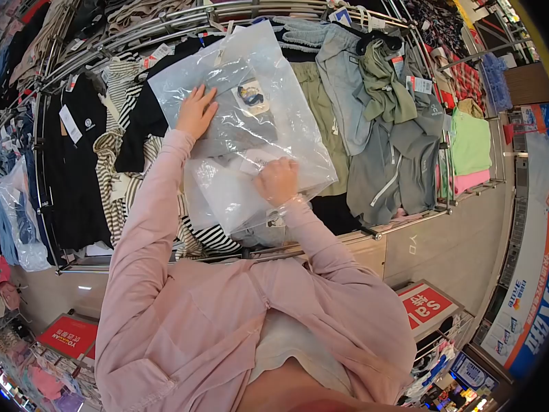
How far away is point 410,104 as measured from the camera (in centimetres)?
45.1

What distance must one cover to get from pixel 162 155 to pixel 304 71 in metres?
0.44

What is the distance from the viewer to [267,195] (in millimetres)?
456

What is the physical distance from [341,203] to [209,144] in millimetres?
421

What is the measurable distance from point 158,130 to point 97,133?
26.9 cm

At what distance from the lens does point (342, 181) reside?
2.060 ft

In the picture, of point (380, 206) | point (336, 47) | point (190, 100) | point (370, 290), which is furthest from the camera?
point (380, 206)

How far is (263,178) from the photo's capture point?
0.46 m

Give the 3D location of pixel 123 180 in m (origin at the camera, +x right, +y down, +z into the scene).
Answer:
(-0.427, -0.067, 0.485)

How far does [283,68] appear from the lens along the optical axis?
0.42 meters

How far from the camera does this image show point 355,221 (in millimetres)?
636

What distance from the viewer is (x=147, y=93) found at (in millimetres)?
407

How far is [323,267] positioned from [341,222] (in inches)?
9.76

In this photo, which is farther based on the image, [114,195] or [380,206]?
[380,206]

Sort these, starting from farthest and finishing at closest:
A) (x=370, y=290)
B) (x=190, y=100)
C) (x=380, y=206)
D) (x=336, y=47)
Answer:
(x=380, y=206), (x=336, y=47), (x=190, y=100), (x=370, y=290)

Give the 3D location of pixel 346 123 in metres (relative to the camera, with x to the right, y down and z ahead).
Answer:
(0.214, -0.236, 0.559)

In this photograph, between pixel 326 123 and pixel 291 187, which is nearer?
pixel 291 187

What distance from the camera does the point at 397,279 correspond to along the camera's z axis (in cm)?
166.9

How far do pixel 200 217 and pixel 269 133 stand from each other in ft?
0.89

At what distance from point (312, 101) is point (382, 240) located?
4.517ft

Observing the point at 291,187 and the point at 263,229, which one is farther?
the point at 263,229

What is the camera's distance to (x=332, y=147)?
23.71 inches

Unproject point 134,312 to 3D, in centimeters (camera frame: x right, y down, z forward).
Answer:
(-16.7, 13.4, 19.1)
